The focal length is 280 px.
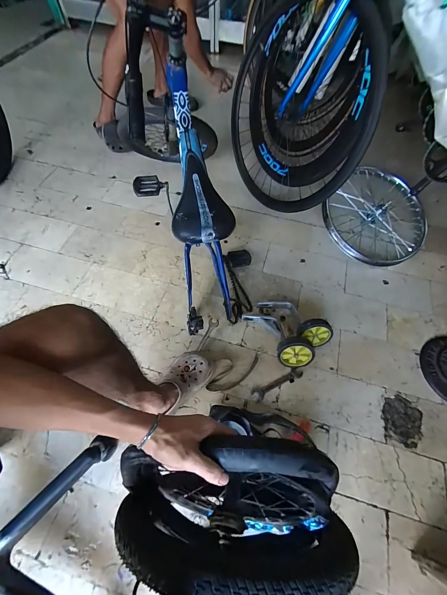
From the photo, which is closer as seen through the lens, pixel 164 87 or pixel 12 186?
pixel 12 186

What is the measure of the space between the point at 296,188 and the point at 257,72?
521 mm

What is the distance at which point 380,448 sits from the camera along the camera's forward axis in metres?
0.729

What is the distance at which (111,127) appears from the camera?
1.285m

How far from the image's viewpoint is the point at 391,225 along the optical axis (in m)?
1.050

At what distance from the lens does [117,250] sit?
104.9 centimetres

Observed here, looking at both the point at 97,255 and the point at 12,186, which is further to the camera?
the point at 12,186

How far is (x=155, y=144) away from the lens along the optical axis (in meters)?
1.163

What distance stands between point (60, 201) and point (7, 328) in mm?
1031

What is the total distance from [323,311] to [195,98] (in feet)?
4.704

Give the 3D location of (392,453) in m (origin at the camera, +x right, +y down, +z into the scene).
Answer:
(0.445, 0.411, 0.726)

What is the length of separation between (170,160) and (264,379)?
3.489ft

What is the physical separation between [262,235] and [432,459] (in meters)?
0.863

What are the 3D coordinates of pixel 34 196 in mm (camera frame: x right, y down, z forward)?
(-791, -422, 1155)

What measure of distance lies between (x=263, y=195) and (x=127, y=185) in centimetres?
60.8

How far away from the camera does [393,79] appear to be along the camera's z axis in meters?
1.226

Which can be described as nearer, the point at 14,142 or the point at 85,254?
the point at 85,254

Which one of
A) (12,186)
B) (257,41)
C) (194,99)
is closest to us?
(257,41)

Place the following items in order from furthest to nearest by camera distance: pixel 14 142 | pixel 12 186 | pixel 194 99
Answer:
pixel 194 99 → pixel 14 142 → pixel 12 186

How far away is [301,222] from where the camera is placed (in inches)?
44.05

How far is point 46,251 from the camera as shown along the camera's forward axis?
1029mm

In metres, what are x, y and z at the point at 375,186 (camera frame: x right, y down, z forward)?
(0.626, -0.457, 1.137)

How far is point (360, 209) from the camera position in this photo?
104.2 centimetres
